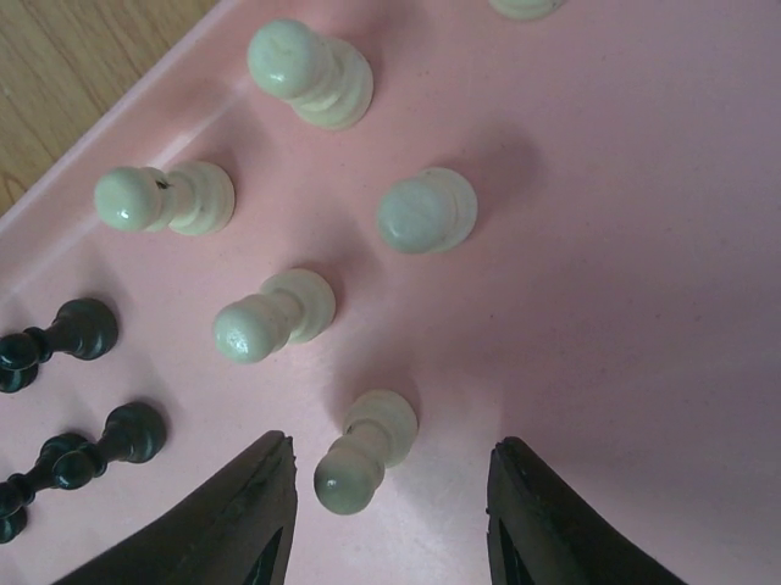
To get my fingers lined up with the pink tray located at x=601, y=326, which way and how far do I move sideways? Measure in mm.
My estimate is 39 millimeters to the right.
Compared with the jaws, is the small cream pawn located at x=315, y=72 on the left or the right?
For the small cream pawn located at x=315, y=72, it's left.
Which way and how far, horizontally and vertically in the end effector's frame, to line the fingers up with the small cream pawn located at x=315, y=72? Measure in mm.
In the end effector's frame, pointing the fingers straight at the small cream pawn located at x=315, y=72 calls for a shift of 13 millimeters to the left and 71 millimeters up.
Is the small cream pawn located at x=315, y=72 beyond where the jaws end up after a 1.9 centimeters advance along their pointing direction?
no
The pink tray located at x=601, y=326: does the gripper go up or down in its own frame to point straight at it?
In the gripper frame, the vertical direction toward the pink tray located at x=601, y=326 is up.
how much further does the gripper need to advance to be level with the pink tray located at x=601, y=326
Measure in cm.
The pink tray located at x=601, y=326: 0.8 centimeters.
